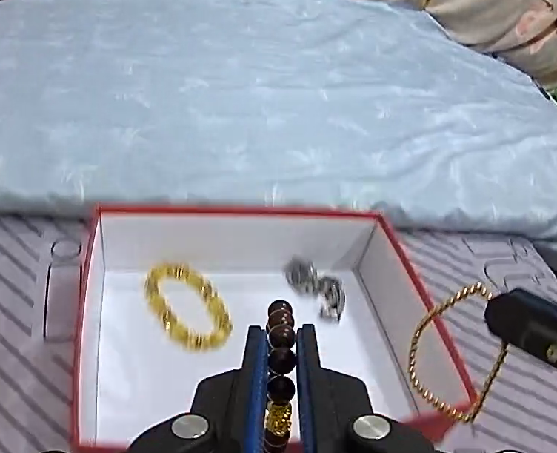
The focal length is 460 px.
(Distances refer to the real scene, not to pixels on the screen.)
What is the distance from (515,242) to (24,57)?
0.69 metres

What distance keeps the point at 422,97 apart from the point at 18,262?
63.3 cm

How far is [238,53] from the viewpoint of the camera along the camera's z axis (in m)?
0.67

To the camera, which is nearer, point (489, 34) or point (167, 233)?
point (167, 233)

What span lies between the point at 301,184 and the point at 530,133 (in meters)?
0.55

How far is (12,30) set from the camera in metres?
0.59

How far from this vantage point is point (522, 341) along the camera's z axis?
0.15 metres

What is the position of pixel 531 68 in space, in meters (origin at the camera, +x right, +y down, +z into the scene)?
(0.730, -0.453, 1.112)

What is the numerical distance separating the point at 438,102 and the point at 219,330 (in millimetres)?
567

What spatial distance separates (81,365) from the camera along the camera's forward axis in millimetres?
224

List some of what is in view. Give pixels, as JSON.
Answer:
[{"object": "gold bead chain", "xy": [449, 358]}, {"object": "red box", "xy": [417, 306]}]

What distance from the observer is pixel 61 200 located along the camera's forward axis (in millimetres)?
358

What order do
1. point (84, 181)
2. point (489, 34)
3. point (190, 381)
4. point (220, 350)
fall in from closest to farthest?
point (190, 381), point (220, 350), point (84, 181), point (489, 34)

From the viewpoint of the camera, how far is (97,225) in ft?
1.02

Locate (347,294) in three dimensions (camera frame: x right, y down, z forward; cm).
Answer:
(5.8, 5.8, 38.3)

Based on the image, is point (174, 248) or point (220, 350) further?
point (174, 248)

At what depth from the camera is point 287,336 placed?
0.412 feet

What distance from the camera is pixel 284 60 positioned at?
0.69 meters
